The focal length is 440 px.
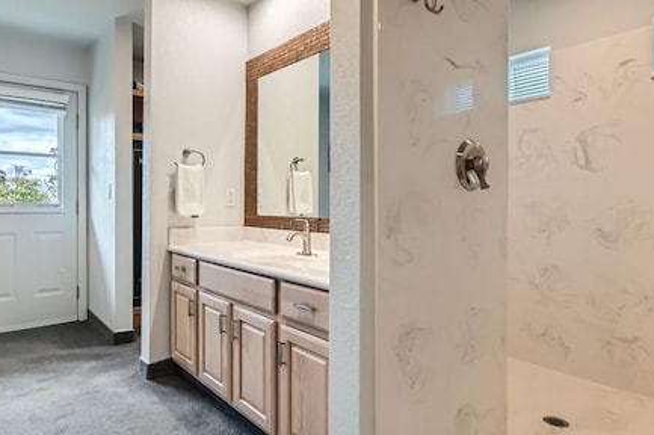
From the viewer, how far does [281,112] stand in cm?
275

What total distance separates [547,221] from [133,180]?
3002mm

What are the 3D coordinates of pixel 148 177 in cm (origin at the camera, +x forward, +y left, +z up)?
(257, 109, 24)

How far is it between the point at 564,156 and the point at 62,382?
10.7 feet

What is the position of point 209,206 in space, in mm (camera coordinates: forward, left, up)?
(2849, 785, 77)

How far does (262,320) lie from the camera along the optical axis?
1.91 metres

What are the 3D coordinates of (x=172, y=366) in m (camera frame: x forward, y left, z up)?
(2.70, 0.97, -0.92)

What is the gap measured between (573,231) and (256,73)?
7.10 ft

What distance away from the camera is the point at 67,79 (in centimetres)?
362

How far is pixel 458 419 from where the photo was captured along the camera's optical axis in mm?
1622

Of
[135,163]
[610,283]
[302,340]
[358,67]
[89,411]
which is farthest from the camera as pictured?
[135,163]

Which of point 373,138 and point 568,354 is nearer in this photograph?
point 373,138

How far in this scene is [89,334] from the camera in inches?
135

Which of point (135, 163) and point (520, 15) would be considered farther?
point (135, 163)

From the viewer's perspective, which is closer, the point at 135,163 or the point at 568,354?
the point at 568,354

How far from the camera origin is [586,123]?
2.70 meters

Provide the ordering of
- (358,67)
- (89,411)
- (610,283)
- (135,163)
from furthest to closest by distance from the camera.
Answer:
(135,163) > (610,283) > (89,411) > (358,67)

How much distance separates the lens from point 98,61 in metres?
3.49

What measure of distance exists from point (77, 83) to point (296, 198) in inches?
99.6

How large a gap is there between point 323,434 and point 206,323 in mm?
948

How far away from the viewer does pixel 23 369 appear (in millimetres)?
2681

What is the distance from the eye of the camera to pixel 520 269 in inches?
118

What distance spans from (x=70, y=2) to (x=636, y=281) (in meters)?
3.84
